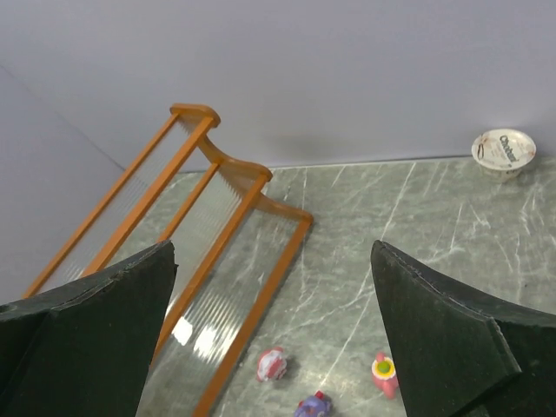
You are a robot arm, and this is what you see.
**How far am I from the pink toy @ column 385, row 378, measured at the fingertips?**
39.8 centimetres

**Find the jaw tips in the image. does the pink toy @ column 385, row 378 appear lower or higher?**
lower

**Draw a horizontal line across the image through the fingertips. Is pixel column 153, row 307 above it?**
no

